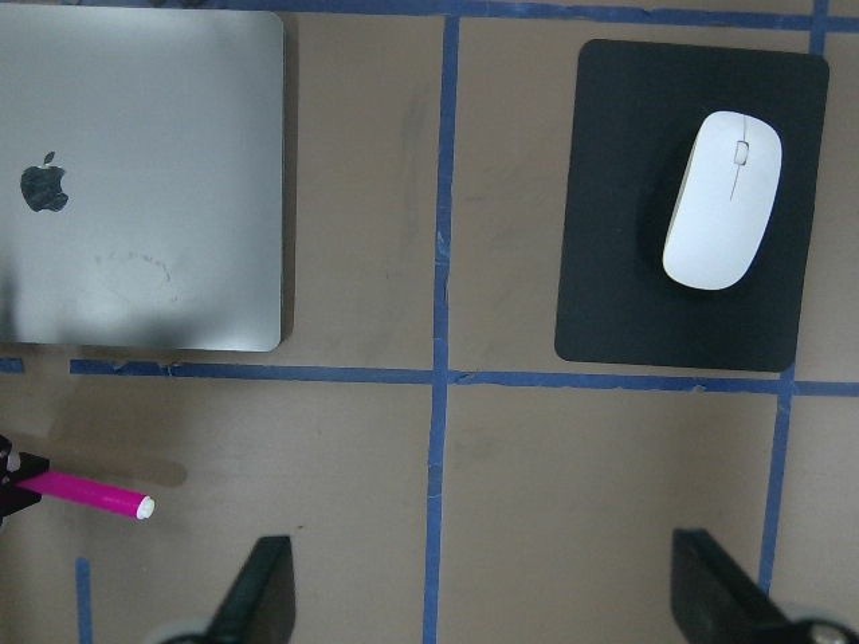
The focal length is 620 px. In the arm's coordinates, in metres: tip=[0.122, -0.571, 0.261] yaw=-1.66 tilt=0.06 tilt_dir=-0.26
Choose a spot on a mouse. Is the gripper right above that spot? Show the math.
Mouse: at (722, 207)
Spot straight below the gripper: (447, 385)
Error right in the picture ≈ 0.175 m
Error up in the picture ≈ 0.113 m
Picture right, in the arm's axes = (cos(yaw), sin(yaw)) = (cos(-1.66), sin(-1.66)) = (-0.089, -0.996)
Picture up, in the arm's axes = (-sin(yaw), cos(yaw)) = (0.996, -0.089)
Move = error right × picture right + error up × picture up = 0.175 × (-0.089, -0.996) + 0.113 × (0.996, -0.089) = (0.097, -0.184) m
Target = tip + move = (0.122, -0.571) + (0.097, -0.184) = (0.219, -0.755) m
Length of the move = √(0.097² + (-0.184)²) = 0.208 m
Lined up (within 0.02 m)? 0.208 ≥ 0.02, so no
